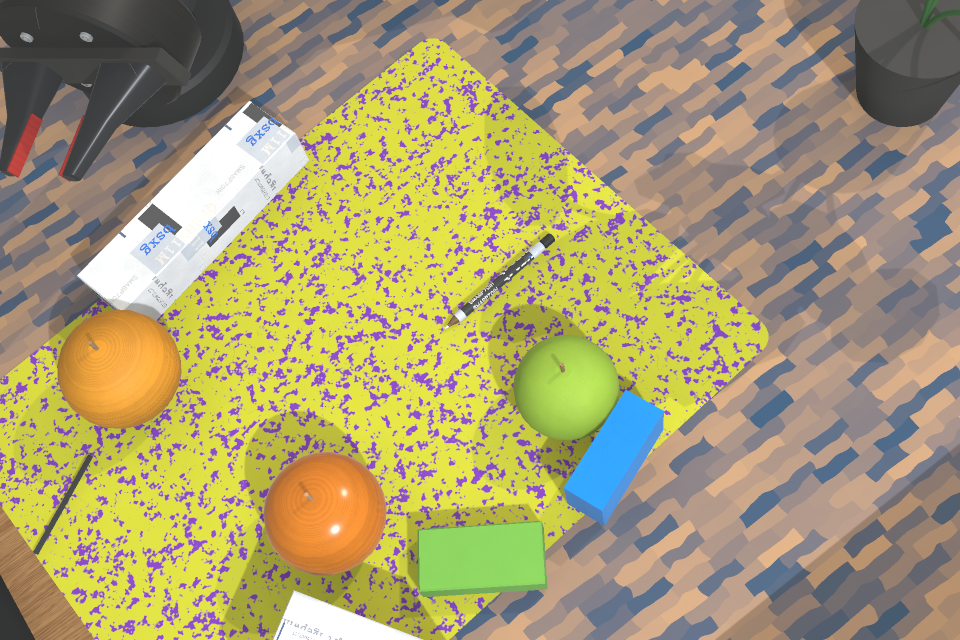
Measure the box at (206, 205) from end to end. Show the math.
Actual size ≈ 17.3 cm
Edges: (109, 304), (285, 126)
Apparent size = √((285 - 109)² + (304 - 126)²) = 250 px
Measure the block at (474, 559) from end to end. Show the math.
Actual size ≈ 7.8 cm
Edges: (418, 563), (545, 555)
Apparent size = √((545 - 418)² + (563 - 555)²) = 127 px
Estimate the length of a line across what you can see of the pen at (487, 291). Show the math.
Actual size ≈ 9.7 cm
Edges: (445, 328), (552, 236)
Apparent size = √((552 - 445)² + (328 - 236)²) = 141 px
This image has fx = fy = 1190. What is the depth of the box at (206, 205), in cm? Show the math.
Distance from the camera = focal length × actual size / apparent size = 1190 × 17.3 / 250 = 82.3 cm
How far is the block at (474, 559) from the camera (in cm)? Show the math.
Distance from the camera = focal length × actual size / apparent size = 1190 × 7.8 / 127 = 73.1 cm
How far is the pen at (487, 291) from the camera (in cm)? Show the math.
Distance from the camera = focal length × actual size / apparent size = 1190 × 9.7 / 141 = 81.9 cm
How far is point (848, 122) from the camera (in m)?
0.831
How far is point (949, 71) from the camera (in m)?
0.748
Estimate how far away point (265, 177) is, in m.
0.842
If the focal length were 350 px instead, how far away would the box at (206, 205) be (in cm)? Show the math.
Distance from the camera = focal length × actual size / apparent size = 350 × 17.3 / 250 = 24.2 cm
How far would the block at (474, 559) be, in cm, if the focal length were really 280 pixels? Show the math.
Distance from the camera = focal length × actual size / apparent size = 280 × 7.8 / 127 = 17.2 cm
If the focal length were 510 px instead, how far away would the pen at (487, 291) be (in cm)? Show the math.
Distance from the camera = focal length × actual size / apparent size = 510 × 9.7 / 141 = 35.1 cm
